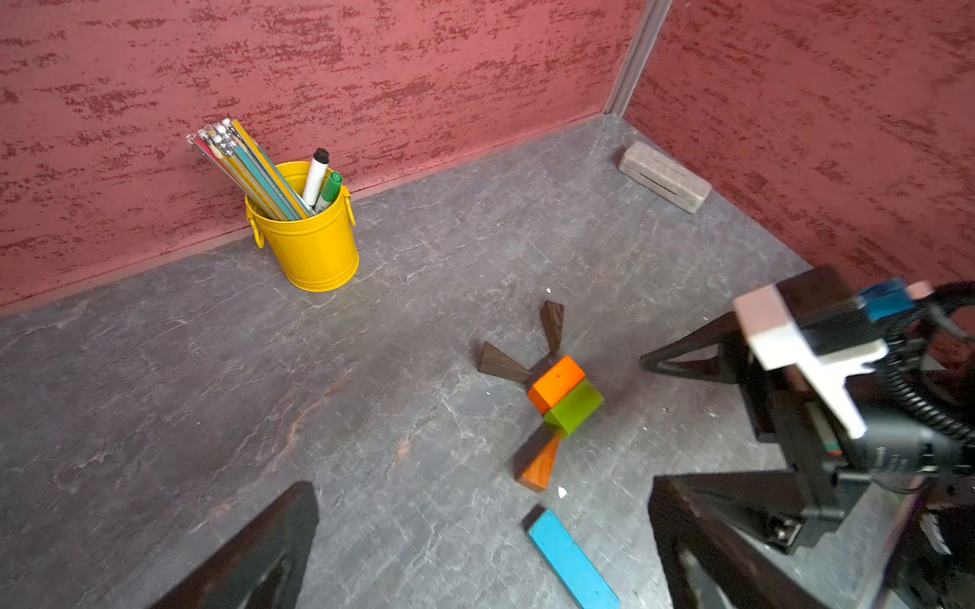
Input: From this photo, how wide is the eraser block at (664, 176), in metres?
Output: Looks like 0.07 metres.
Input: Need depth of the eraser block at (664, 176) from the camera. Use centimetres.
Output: Around 62 centimetres.
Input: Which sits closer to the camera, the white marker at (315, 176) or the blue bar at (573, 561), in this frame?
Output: The blue bar is nearer.
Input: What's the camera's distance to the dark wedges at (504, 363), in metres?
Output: That's 0.39 metres.
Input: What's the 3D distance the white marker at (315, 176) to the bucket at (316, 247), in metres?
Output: About 0.07 metres.
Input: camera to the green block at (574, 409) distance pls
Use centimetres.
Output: The green block at (574, 409) sits about 37 centimetres away.
